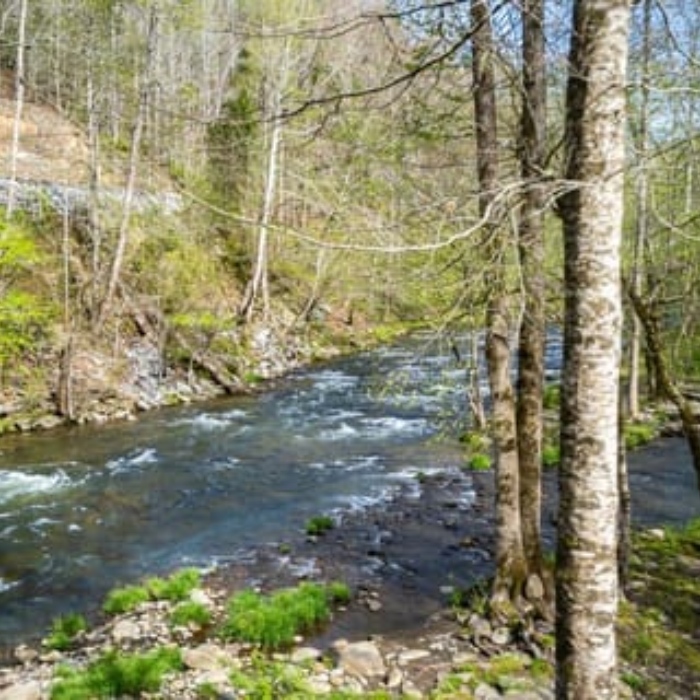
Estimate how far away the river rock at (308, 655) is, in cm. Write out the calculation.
Opposite edges: (291, 655), (322, 655)
Actual size ≈ 28.1 cm
Size in pixels = 322 − 291 = 31 px
Focal length ≈ 640 px
Distance from the camera = focal length × actual size ÷ size in pixels = 640 × 28.1 ÷ 31 = 580.1 cm
